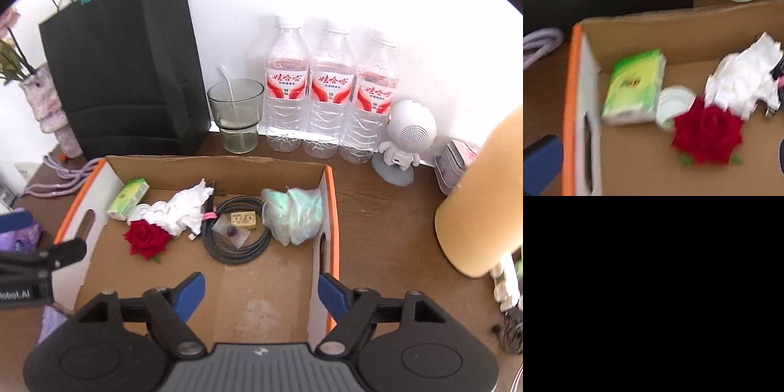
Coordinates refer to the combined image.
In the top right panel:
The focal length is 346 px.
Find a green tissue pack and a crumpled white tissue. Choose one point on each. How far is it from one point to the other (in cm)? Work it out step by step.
Green tissue pack: at (635, 87), depth ~ 29.8 cm
Crumpled white tissue: at (743, 74), depth ~ 30.1 cm
Gap across the image ~ 9.6 cm
Depth gap = 30.1 - 29.8 = 0.3 cm
Straight-line distance = sqrt(gap across the image**2 + depth gap**2) = sqrt(9.6**2 + 0.3**2) = 9.6 cm
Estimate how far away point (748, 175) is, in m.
0.269
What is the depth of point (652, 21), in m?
0.307
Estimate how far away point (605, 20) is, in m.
0.301
